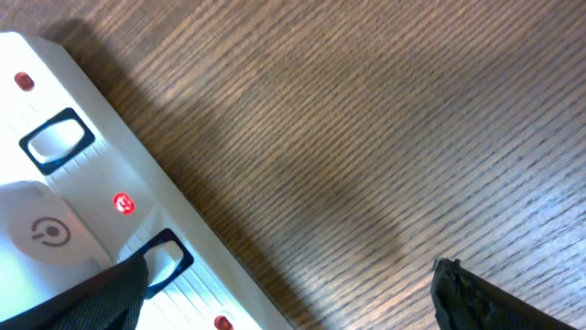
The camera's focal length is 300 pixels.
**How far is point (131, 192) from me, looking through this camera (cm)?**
10.2cm

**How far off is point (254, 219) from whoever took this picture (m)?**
0.118m

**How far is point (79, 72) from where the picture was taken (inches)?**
4.5in

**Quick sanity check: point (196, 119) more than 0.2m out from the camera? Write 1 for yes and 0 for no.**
0

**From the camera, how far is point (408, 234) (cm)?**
11.0cm

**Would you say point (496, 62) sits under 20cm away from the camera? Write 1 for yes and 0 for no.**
1

